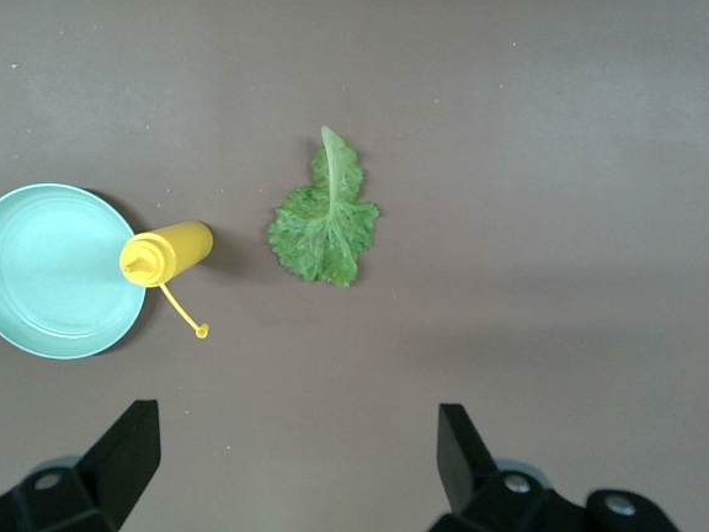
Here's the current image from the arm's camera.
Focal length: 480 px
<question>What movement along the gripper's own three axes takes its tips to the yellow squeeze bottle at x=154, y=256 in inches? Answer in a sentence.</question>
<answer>From the current fingertip position, the yellow squeeze bottle at x=154, y=256 is reached by moving 5.3 inches to the left, 0.8 inches up and 9.2 inches forward.</answer>
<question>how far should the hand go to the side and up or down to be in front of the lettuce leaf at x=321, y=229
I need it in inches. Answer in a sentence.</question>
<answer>The alignment correction needed for the lettuce leaf at x=321, y=229 in the tool frame is 0.0 inches to the right and 1.2 inches up.</answer>
